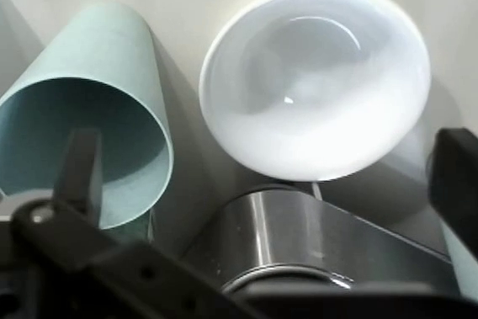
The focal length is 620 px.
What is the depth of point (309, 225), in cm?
36.4
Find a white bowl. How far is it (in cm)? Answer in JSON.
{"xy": [316, 86], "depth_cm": 40.0}
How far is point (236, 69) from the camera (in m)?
0.389
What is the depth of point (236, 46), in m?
0.375
